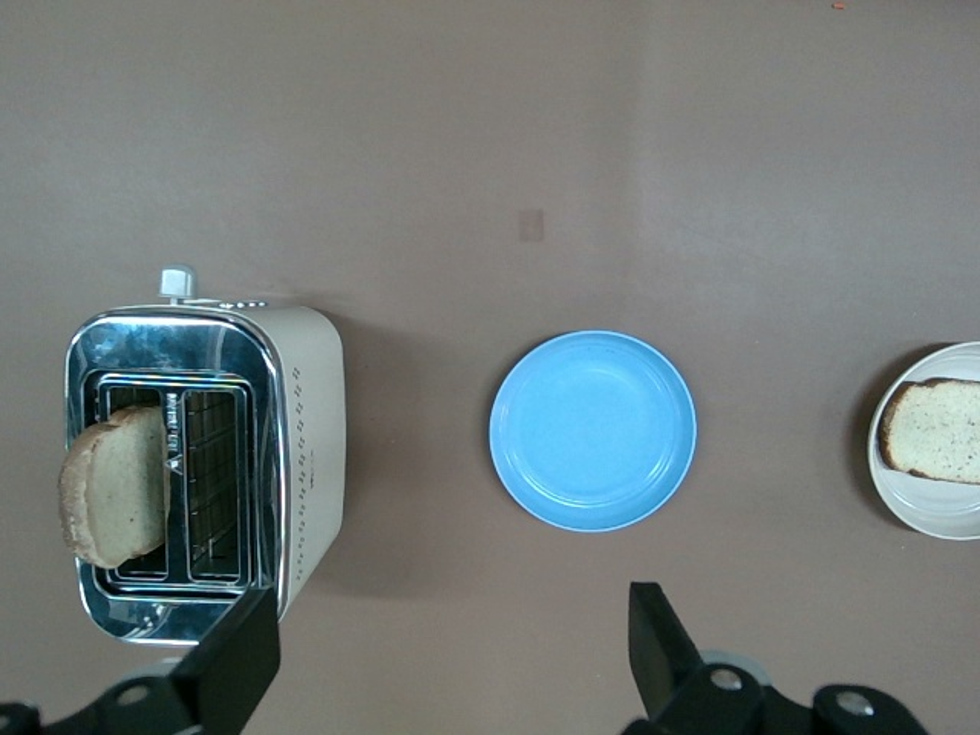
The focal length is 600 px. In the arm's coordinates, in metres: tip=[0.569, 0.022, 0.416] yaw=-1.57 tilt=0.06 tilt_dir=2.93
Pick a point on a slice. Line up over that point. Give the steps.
Slice: pixel (114, 504)
Going straight down, the gripper lands at: (490, 372)
Error right in the picture ≈ -0.247 m
Error up in the picture ≈ -0.055 m
Picture right, in the arm's axes = (cos(yaw), sin(yaw)) = (cos(-1.57), sin(-1.57)) = (0.001, -1.000)
Picture up, in the arm's axes = (-sin(yaw), cos(yaw)) = (1.000, 0.001)
Move = error right × picture right + error up × picture up = -0.247 × (0.001, -1.000) + (-0.055) × (1.000, 0.001) = (-0.055, 0.247) m
Target = tip + move = (0.569, 0.022) + (-0.055, 0.247) = (0.514, 0.269) m
Length of the move = √((-0.055)² + 0.247²) = 0.253 m
Lined up before the move (within 0.02 m)? 0.253 ≥ 0.02, so no
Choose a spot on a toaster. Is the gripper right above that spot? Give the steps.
Toaster: pixel (242, 375)
Going straight down, the gripper lands at: (490, 372)
Error right in the picture ≈ -0.163 m
Error up in the picture ≈ 0.027 m
Picture right, in the arm's axes = (cos(yaw), sin(yaw)) = (cos(-1.57), sin(-1.57)) = (0.001, -1.000)
Picture up, in the arm's axes = (-sin(yaw), cos(yaw)) = (1.000, 0.001)
Move = error right × picture right + error up × picture up = -0.163 × (0.001, -1.000) + 0.027 × (1.000, 0.001) = (0.027, 0.163) m
Target = tip + move = (0.569, 0.022) + (0.027, 0.163) = (0.596, 0.185) m
Length of the move = √(0.027² + 0.163²) = 0.165 m
Lined up (within 0.02 m)? 0.165 ≥ 0.02, so no
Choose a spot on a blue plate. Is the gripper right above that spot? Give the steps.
Blue plate: pixel (593, 424)
Going straight down, the gripper lands at: (490, 372)
Error right in the picture ≈ 0.101 m
Error up in the picture ≈ -0.054 m
Picture right, in the arm's axes = (cos(yaw), sin(yaw)) = (cos(-1.57), sin(-1.57)) = (0.001, -1.000)
Picture up, in the arm's axes = (-sin(yaw), cos(yaw)) = (1.000, 0.001)
Move = error right × picture right + error up × picture up = 0.101 × (0.001, -1.000) + (-0.054) × (1.000, 0.001) = (-0.054, -0.101) m
Target = tip + move = (0.569, 0.022) + (-0.054, -0.101) = (0.515, -0.079) m
Length of the move = √((-0.054)² + (-0.101)²) = 0.115 m
Lined up (within 0.02 m)? 0.115 ≥ 0.02, so no
